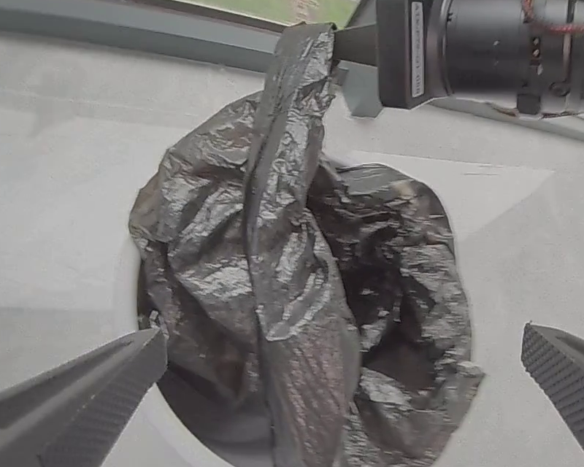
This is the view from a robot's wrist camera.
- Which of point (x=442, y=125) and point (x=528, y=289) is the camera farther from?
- point (x=442, y=125)
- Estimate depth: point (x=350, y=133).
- around 65 centimeters
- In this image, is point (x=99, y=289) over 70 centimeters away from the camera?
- no
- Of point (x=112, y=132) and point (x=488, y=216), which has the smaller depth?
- point (x=112, y=132)
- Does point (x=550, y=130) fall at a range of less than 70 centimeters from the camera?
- no
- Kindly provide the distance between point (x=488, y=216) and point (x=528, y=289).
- around 16 centimeters
